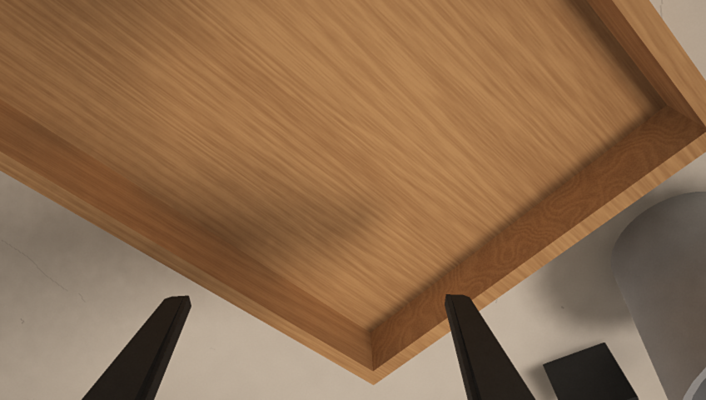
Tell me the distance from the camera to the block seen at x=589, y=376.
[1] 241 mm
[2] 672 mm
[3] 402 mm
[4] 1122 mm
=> 1
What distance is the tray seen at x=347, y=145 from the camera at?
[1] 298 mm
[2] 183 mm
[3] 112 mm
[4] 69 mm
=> 2
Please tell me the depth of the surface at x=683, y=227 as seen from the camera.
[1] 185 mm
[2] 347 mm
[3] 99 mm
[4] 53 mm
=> 1
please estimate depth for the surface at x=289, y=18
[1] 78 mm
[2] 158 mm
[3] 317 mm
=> 2
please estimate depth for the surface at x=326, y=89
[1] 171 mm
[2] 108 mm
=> 1
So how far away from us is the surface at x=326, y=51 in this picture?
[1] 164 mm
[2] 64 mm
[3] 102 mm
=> 1
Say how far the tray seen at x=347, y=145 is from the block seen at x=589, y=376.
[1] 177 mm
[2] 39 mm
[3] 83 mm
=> 1
